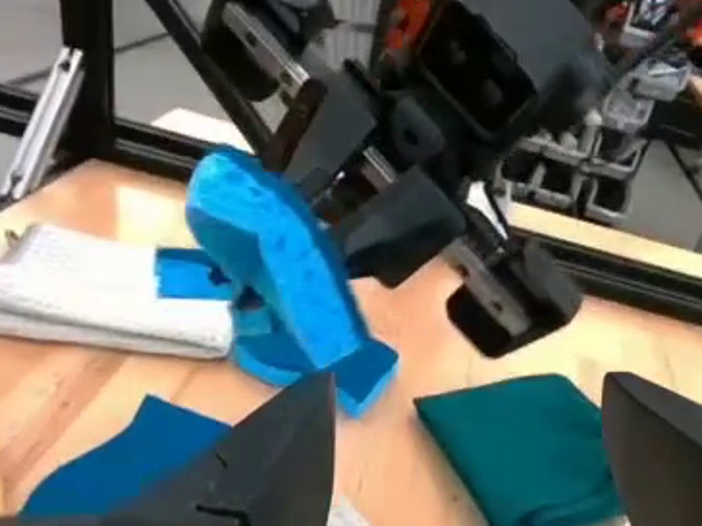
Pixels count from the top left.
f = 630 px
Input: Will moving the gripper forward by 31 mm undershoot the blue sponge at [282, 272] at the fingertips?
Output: Yes.
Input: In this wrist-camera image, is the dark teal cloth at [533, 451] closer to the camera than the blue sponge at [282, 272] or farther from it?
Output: Farther.
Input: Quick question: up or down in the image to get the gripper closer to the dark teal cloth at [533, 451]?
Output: Down.
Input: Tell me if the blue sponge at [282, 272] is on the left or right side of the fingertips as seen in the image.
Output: Left.
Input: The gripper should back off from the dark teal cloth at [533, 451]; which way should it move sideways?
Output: Left.
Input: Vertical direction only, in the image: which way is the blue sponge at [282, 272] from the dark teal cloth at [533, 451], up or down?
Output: Up.
